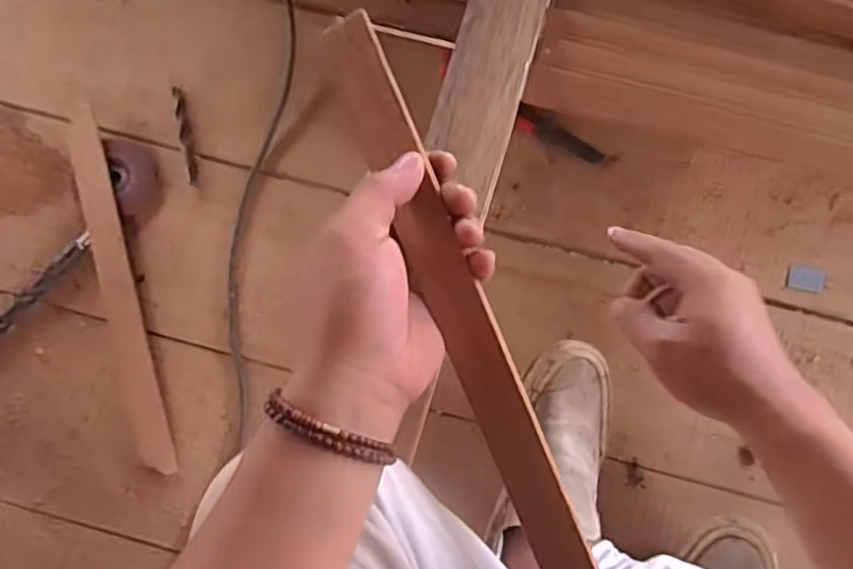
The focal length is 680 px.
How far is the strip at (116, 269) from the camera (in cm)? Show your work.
Edge pixels: (76, 110), (160, 477)
Physical size: about 37.5 cm
Size in the image = sqrt((160 - 76)^2 + (477 - 110)^2) = 376 px
Depth = focal length * physical size / size in the image = 680 * 37.5 / 376 = 67.8 cm
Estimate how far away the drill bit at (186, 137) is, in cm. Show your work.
Edge pixels: (176, 86), (196, 188)
Physical size: about 11.0 cm
Size in the image = sqrt((196 - 176)^2 + (188 - 86)^2) = 104 px
Depth = focal length * physical size / size in the image = 680 * 11.0 / 104 = 71.9 cm
